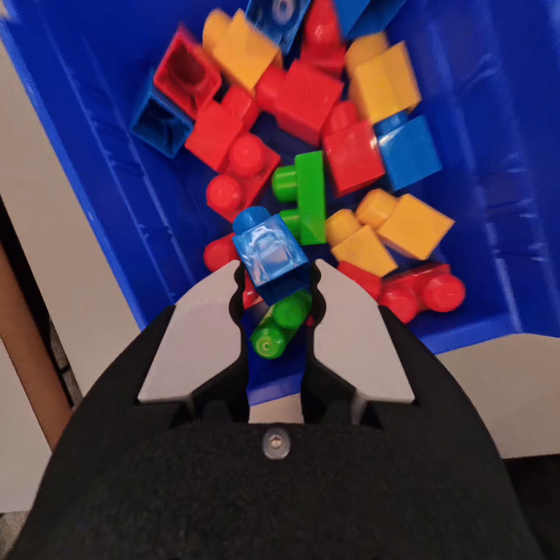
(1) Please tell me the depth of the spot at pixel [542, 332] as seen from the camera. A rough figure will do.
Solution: It's roughly 13 cm from the lens.
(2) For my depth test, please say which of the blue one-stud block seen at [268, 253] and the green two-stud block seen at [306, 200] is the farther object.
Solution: The green two-stud block is further.
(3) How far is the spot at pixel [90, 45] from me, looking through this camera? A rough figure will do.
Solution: 16 cm, roughly.
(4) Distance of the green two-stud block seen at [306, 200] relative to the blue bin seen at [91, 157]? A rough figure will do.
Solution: ~13 cm
